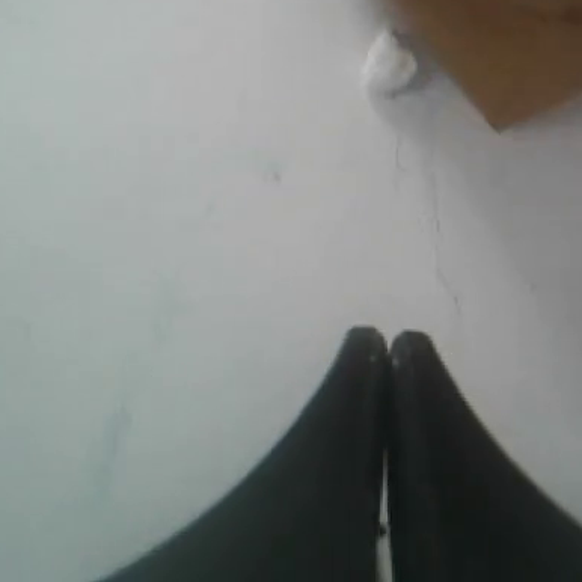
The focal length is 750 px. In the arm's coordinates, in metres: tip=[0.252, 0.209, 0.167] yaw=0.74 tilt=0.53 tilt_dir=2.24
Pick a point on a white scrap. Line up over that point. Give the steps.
White scrap: at (389, 64)
Where the gripper would land: (349, 360)
Gap right in the image ≈ 0.012 m
Gap up in the image ≈ 0.114 m
Image right, in the arm's axes = (cos(yaw), sin(yaw)) = (cos(0.74), sin(0.74)) = (0.738, 0.674)
Image up, in the arm's axes = (-sin(yaw), cos(yaw)) = (-0.674, 0.738)
Move = gap right × image right + gap up × image up = 0.012 × (0.738, 0.674) + 0.114 × (-0.674, 0.738) = (-0.068, 0.092) m
New position = tip + move = (0.252, 0.209) + (-0.068, 0.092) = (0.184, 0.301) m
Distance to move = √((-0.068)² + 0.092²) = 0.114 m
Lined up before moving (within 0.02 m)? 0.114 ≥ 0.02, so no
